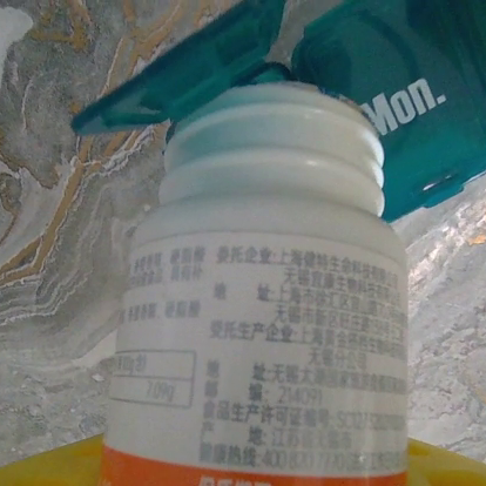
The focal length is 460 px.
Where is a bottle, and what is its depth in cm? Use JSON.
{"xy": [261, 318], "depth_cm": 5.5}
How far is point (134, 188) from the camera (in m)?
0.12
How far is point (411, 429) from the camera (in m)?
0.14
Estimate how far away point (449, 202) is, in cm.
11.3
